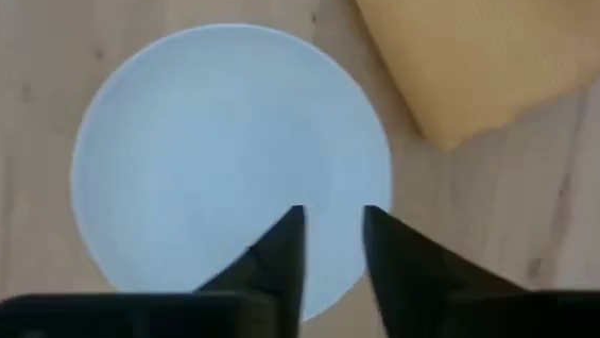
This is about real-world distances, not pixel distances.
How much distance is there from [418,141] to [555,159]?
99mm

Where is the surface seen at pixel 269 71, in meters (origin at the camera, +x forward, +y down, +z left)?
(0.179, -0.051, 0.016)

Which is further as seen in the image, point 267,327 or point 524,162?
point 524,162

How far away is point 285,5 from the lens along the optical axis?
0.709 ft

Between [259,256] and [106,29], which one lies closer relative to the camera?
[259,256]

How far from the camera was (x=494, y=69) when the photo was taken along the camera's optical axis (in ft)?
0.584

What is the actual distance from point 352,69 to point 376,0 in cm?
4.5

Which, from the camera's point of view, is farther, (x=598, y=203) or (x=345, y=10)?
(x=598, y=203)

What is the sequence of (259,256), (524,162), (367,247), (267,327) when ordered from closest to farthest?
(267,327)
(259,256)
(367,247)
(524,162)

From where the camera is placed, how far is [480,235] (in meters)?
0.238

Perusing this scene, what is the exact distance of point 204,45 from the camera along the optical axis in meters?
0.165

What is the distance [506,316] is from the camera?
0.043 m

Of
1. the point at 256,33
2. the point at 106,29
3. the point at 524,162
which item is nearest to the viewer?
the point at 256,33

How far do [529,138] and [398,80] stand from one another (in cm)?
10.8

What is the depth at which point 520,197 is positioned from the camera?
0.236 meters

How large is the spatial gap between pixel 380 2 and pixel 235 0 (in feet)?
0.297

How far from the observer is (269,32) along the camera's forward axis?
0.531 feet

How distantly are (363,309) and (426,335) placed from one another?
0.189 metres

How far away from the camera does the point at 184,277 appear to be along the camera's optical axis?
18.9 centimetres

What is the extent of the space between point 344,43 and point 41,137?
20.2 centimetres

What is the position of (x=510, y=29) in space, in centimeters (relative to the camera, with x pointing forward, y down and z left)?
(17.5, -7.3, -11.0)

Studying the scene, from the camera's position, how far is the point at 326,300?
17.9cm

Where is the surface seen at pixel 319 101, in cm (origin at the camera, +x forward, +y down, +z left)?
(18.1, -3.6, -1.0)
